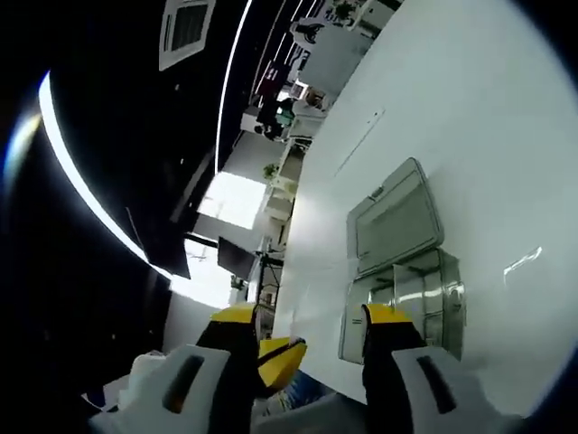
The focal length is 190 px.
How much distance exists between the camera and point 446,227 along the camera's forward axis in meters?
0.177

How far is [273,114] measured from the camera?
3.573 m

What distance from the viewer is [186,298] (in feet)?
11.698

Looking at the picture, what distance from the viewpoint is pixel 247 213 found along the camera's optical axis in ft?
16.198

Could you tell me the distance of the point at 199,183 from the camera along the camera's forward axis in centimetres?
441.3

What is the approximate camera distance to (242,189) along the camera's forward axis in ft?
16.853

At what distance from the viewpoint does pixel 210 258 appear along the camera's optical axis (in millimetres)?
4074

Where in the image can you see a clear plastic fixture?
(406, 294)

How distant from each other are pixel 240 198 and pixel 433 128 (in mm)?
5214

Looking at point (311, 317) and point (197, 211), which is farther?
point (197, 211)

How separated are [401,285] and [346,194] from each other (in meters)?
0.338

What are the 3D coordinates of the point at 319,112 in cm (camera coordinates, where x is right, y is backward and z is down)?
(17.8, -203.2, -129.4)

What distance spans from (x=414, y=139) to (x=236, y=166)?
18.705 ft

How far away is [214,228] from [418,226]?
500.5 cm

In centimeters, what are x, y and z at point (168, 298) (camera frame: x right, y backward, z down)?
(-327.7, -343.8, 189.6)

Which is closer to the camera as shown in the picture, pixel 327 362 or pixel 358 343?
pixel 358 343

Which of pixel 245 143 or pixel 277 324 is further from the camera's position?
pixel 245 143

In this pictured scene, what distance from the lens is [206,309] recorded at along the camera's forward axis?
3.628 metres
